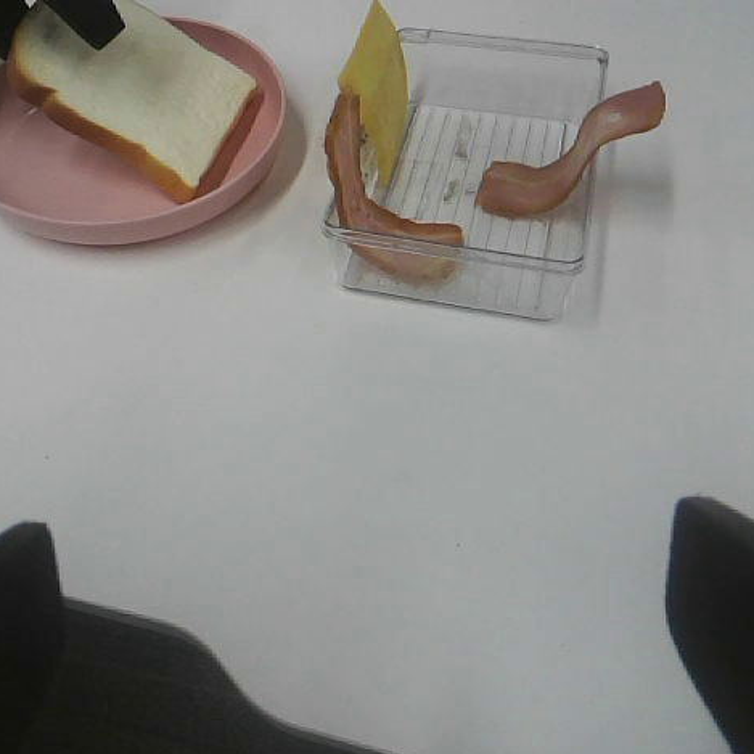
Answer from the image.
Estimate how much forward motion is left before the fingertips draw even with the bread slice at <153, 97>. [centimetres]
40.1 cm

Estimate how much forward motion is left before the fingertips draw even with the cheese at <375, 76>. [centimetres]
37.4 cm

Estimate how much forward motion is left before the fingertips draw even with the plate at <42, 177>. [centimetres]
40.1 cm

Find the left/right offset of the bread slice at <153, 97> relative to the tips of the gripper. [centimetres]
10.9 cm left

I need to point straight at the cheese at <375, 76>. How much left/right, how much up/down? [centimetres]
2.1 cm right, 5.8 cm up

